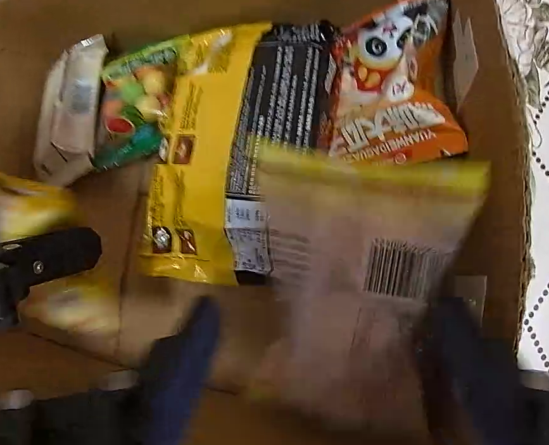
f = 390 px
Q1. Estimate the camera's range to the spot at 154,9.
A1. 221 millimetres.

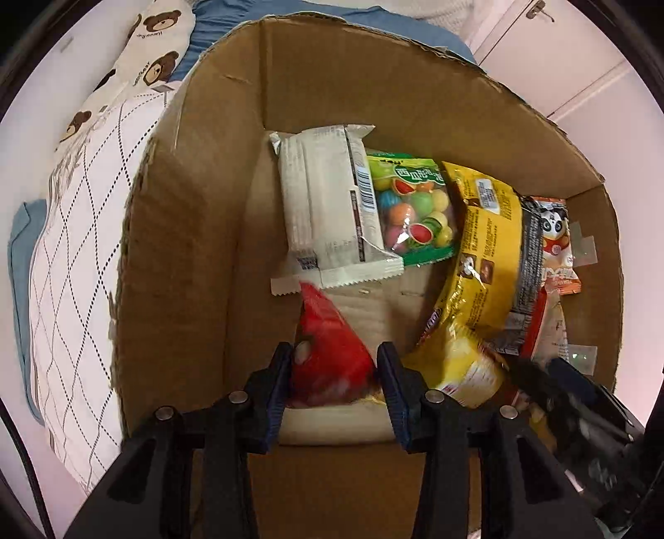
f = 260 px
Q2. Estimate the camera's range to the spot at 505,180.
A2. 185 millimetres.

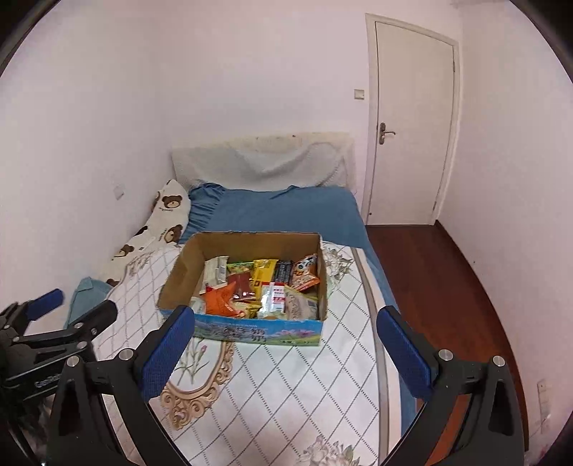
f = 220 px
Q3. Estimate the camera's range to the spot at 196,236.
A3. 547 millimetres.

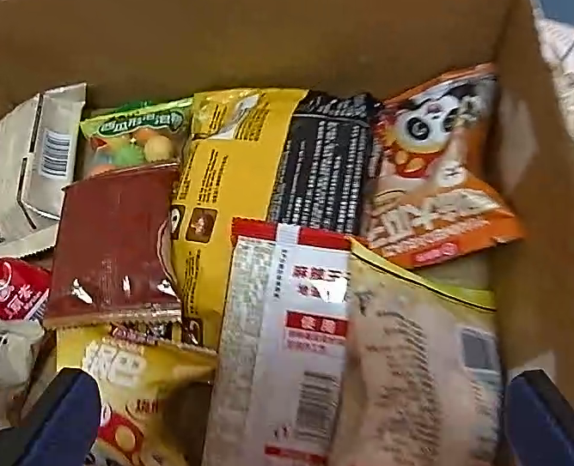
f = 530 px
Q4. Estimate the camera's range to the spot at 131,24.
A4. 258 millimetres.

